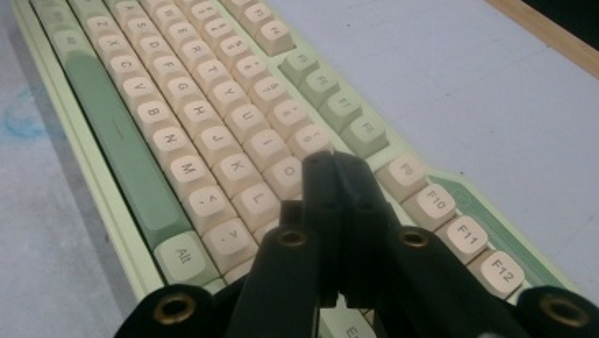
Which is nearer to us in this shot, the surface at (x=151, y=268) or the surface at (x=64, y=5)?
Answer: surface at (x=151, y=268)
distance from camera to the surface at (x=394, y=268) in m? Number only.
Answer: 0.068
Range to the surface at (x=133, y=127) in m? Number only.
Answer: 0.170
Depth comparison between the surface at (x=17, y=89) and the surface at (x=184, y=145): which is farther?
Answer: surface at (x=17, y=89)
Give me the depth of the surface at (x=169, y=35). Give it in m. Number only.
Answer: 0.207
